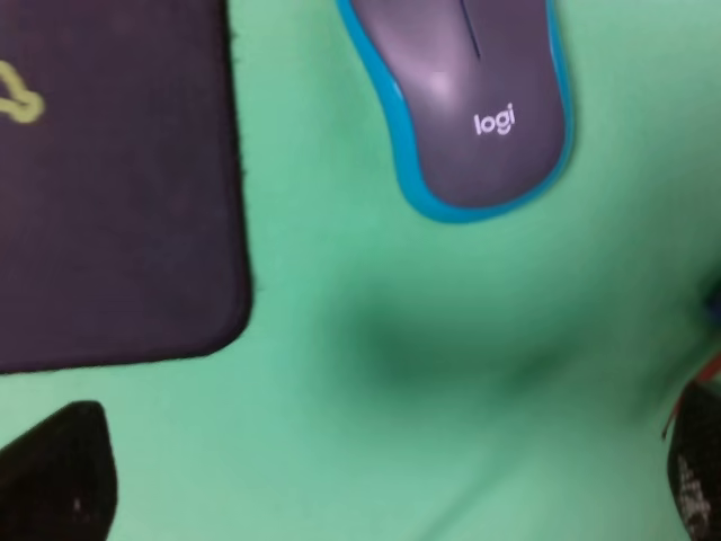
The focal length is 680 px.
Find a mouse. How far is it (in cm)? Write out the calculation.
Location: (469, 73)
Endpoints: (385, 115), (569, 79)
Size in the image = √((569 − 385)² + (115 − 79)²) = 187 px
True size ≈ 4.9 cm
Distance from the camera = focal length × true size ÷ size in the image = 680 × 4.9 ÷ 187 = 17.8 cm
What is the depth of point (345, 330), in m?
0.23
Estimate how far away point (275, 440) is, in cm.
23.4
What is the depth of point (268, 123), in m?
0.21
